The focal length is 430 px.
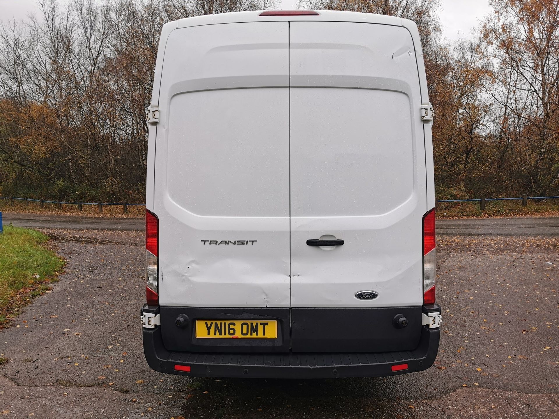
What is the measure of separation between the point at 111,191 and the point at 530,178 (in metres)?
24.5

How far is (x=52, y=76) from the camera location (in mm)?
27828

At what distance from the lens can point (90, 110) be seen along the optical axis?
83.1 ft

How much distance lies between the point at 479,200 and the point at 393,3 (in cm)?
1220

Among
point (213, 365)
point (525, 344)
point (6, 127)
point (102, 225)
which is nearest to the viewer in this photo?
point (213, 365)

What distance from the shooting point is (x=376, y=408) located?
10.9ft

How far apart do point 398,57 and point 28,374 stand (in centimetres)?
418

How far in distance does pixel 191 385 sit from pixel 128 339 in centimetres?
156

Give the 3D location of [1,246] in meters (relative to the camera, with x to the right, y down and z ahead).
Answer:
(-6.32, 0.83, 9.84)

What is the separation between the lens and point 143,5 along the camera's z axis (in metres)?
24.0

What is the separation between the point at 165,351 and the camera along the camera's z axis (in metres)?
3.01

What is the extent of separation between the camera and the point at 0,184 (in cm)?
3284

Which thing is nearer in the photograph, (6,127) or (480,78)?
(480,78)

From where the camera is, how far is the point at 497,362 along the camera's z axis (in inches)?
167

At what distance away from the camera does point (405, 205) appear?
290cm

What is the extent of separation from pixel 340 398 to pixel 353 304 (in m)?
1.06

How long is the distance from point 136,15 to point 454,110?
18006 mm

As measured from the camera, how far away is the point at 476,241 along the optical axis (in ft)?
40.5

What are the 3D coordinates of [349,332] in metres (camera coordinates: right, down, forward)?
(0.47, 0.83, 2.92)

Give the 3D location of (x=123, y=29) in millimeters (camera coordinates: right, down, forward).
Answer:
(-8987, -10344, 24953)

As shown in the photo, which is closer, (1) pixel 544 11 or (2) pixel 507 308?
(2) pixel 507 308

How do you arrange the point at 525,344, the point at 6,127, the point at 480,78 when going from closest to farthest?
the point at 525,344 → the point at 480,78 → the point at 6,127

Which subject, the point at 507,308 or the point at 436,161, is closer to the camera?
the point at 507,308
